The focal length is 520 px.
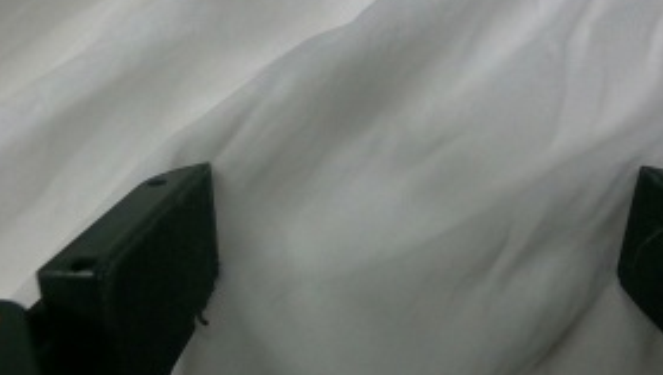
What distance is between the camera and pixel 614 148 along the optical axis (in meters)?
0.121

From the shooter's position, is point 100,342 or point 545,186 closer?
point 100,342

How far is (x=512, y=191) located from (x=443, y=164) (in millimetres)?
18

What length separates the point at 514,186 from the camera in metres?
0.121

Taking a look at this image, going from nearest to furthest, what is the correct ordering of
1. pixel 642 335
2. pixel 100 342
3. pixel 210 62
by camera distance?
pixel 100 342, pixel 642 335, pixel 210 62

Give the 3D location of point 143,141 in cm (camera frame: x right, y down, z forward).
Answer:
(-5.3, -1.3, 15.0)

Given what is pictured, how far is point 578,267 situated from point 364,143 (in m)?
0.059

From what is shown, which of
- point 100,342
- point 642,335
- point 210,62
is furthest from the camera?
point 210,62

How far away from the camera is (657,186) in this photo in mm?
90

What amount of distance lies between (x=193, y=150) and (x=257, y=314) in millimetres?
44

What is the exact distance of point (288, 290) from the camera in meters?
0.114

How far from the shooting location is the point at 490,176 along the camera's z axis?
0.406 feet

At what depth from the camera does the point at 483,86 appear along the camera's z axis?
0.459ft

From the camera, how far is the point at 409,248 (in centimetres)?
11.4

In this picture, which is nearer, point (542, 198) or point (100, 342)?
point (100, 342)

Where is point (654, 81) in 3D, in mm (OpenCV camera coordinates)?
(86, -28, 130)

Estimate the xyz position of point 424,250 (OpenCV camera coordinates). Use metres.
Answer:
(0.021, 0.014, 0.114)

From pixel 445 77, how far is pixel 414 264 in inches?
2.30

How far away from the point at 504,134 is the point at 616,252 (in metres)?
0.039

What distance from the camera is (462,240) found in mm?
115

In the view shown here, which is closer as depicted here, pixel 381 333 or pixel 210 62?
pixel 381 333

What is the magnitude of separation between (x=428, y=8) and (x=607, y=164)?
0.217 ft

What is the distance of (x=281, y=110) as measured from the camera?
13.2 cm
